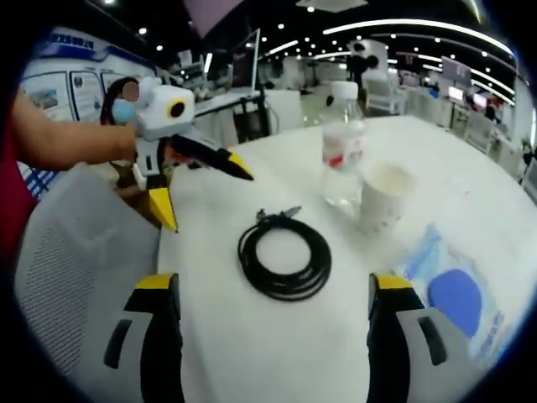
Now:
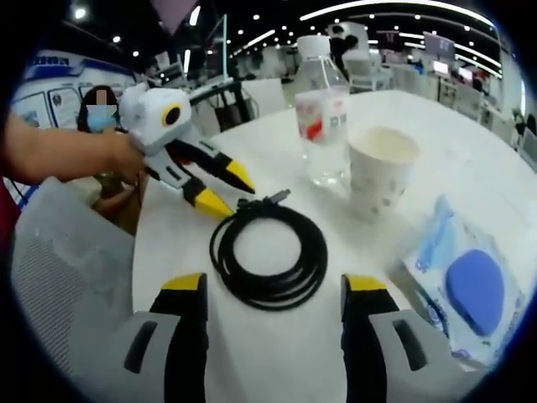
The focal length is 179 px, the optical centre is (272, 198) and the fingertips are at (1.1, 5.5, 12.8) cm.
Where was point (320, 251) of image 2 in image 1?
[326, 258]
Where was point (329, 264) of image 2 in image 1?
[332, 270]
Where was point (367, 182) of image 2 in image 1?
[372, 208]
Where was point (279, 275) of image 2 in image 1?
[291, 274]
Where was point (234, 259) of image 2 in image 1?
[256, 257]
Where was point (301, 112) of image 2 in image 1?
[326, 144]
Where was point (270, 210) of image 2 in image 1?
[285, 222]
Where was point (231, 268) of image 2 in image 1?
[251, 264]
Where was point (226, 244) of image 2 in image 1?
[249, 246]
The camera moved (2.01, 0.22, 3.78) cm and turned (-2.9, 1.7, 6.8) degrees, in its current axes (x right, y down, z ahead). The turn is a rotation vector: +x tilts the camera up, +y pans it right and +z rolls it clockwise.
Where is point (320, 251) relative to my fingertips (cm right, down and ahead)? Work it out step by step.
Match in image 1: (326, 258)
Lens distortion: too large to triangulate
Estimated depth ≈ 15.0 cm
Right of the camera ≈ 4.3 cm
Down from the camera ≈ 4.7 cm
From the fingertips = (right, down, depth) - fingertips = (4.3, 4.7, 15.0) - (1.1, 5.5, 12.8) = (3.2, -0.8, 2.2) cm
Is that point where the fingertips would close? no
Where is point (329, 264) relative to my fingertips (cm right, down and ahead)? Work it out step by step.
Match in image 1: (332, 270)
Lens distortion: too large to triangulate
Estimated depth ≈ 14.4 cm
Right of the camera ≈ 5.1 cm
Down from the camera ≈ 5.9 cm
From the fingertips = (right, down, depth) - fingertips = (5.1, 5.9, 14.4) - (1.1, 5.5, 12.8) = (4.0, 0.4, 1.6) cm
Is that point where the fingertips would close? no
